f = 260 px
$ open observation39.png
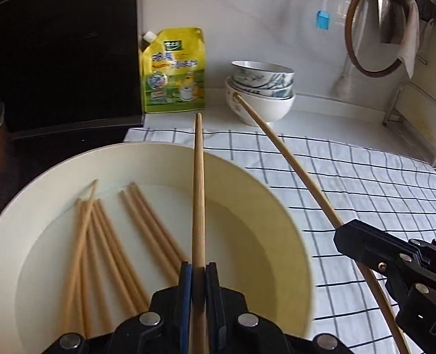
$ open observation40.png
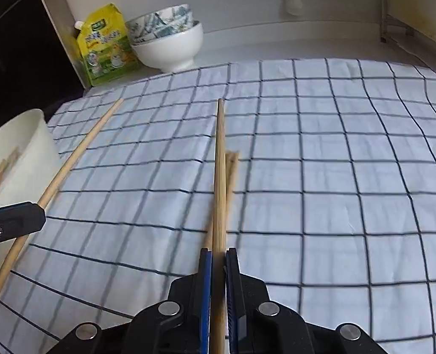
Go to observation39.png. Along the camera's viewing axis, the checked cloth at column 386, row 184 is 16.4 in out.
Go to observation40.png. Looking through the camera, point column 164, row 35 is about 15.0 in away.
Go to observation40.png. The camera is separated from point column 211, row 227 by 7.9 in.
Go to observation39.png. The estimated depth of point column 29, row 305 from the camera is 6.7 in.
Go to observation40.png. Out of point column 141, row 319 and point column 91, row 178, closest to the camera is point column 141, row 319.
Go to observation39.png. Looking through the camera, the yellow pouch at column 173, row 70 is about 18.7 in away.
